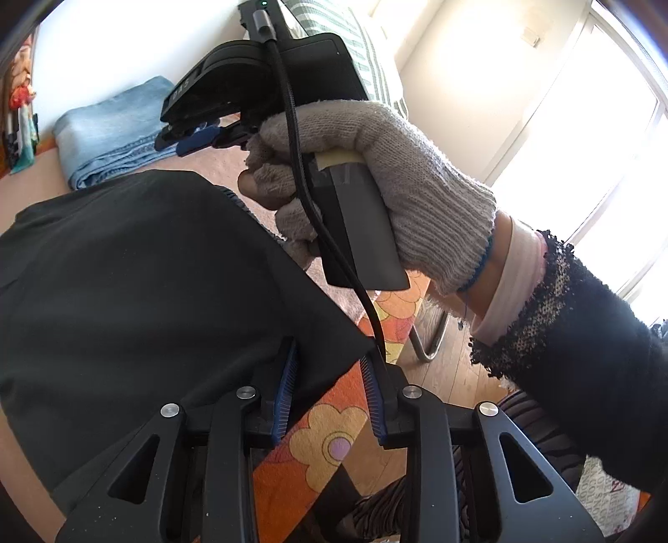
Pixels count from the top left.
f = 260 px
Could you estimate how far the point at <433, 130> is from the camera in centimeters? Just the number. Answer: 105.8
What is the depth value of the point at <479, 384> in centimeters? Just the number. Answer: 75.4
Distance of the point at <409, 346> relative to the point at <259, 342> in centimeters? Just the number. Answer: 71.6
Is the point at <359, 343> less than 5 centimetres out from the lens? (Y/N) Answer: N.
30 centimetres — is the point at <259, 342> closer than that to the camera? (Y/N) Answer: Y.
